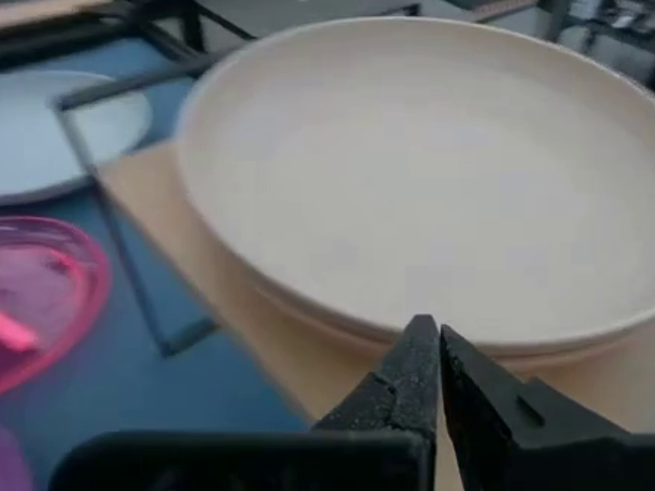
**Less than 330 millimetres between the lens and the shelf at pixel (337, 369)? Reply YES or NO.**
YES.

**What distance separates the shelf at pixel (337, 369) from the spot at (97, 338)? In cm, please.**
Approximately 23.6 centimetres.

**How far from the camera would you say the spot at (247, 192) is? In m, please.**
Approximately 0.177 metres.

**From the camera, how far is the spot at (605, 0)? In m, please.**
Approximately 2.249 metres.

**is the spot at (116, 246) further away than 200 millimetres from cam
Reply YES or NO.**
YES.

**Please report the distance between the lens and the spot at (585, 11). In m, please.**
Approximately 2.311 metres.

